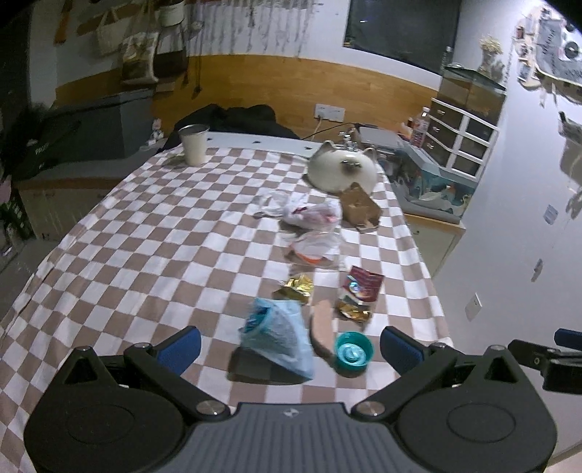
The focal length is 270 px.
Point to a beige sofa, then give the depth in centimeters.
I can't spot any beige sofa.
which is deeper point (398,55) or point (118,237)
It would be point (398,55).
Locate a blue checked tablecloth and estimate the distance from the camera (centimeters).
I don't see any blue checked tablecloth in this image.
Where in the image do you see a white cup, and how far from the camera (in centimeters)?
(194,144), 65 cm
Give a pixel on a teal lid, and its distance along the optical axis in centimeters.
(354,350), 33 cm
Estimate the distance that separates point (140,117) and point (488,143).
Around 185 cm.
